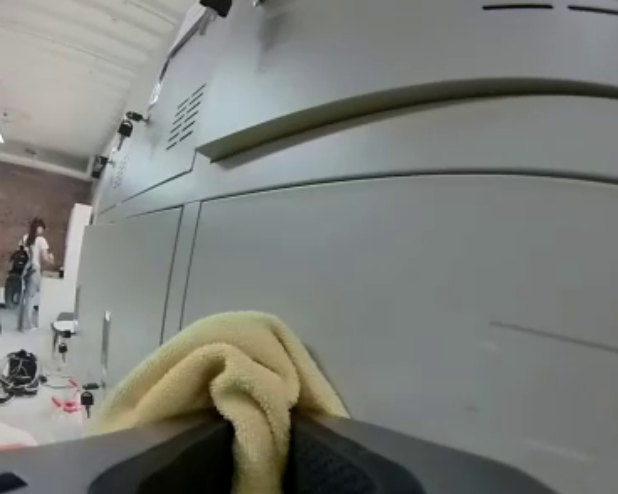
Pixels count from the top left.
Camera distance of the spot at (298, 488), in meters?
0.071 m

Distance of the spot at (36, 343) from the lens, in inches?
75.8 in

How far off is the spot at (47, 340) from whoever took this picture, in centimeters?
207.0 cm

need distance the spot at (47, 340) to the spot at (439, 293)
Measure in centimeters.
406.0 cm

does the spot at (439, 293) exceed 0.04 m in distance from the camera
yes

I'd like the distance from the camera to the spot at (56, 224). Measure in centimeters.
322.1 cm

